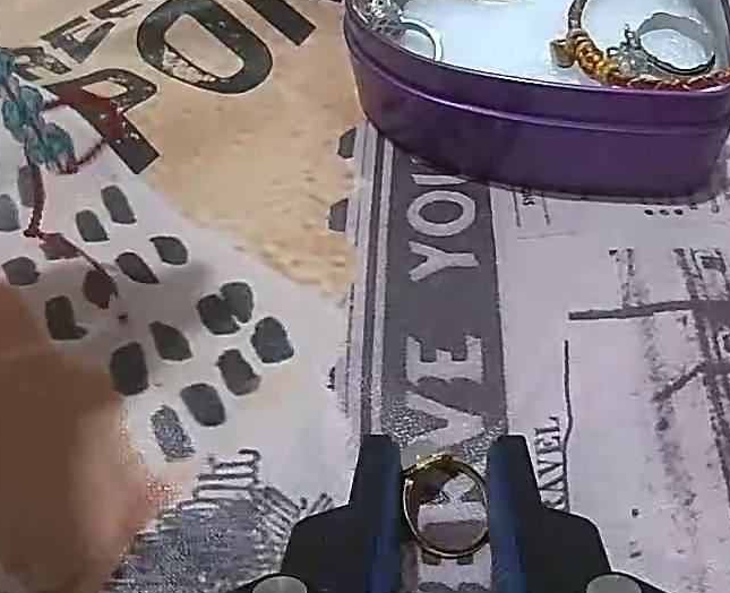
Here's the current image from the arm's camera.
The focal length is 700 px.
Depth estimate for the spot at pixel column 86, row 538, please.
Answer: About 11.5 cm
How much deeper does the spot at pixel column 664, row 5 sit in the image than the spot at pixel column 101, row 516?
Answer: About 4.3 cm
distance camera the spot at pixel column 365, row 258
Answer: About 15.6 cm
